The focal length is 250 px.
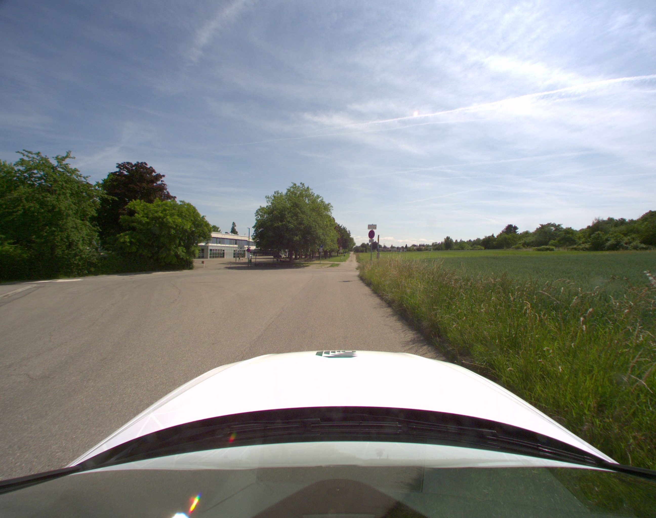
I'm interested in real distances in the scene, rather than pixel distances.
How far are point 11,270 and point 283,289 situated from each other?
29.6 metres

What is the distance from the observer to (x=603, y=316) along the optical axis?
7.35ft

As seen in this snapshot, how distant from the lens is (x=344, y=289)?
11469 millimetres

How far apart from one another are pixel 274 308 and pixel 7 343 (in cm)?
533

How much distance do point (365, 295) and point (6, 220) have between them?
31.4 meters

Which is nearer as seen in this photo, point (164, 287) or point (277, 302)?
point (277, 302)

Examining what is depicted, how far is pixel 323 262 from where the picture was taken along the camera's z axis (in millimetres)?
47745

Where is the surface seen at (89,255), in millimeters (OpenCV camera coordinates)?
(-25188, -251, 25413)

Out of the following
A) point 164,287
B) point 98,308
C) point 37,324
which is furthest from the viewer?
point 164,287

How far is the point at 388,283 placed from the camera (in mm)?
8915

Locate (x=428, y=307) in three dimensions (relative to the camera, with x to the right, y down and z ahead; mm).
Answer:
(1784, 923, 4550)

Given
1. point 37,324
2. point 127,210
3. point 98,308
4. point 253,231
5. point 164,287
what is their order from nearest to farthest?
point 37,324, point 98,308, point 164,287, point 127,210, point 253,231

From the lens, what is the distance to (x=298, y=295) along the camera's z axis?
10034 mm

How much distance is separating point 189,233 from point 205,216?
4004mm

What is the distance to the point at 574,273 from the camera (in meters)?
5.51

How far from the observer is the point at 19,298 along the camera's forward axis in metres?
11.0

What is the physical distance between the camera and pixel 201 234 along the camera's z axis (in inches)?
1316

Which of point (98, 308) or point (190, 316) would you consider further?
point (98, 308)

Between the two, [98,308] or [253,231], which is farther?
[253,231]

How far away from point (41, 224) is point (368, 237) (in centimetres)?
2891

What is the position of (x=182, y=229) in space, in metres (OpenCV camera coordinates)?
(-18.44, -3.40, 30.12)

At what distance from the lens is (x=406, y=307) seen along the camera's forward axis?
6.08m

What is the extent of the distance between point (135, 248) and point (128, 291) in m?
19.4
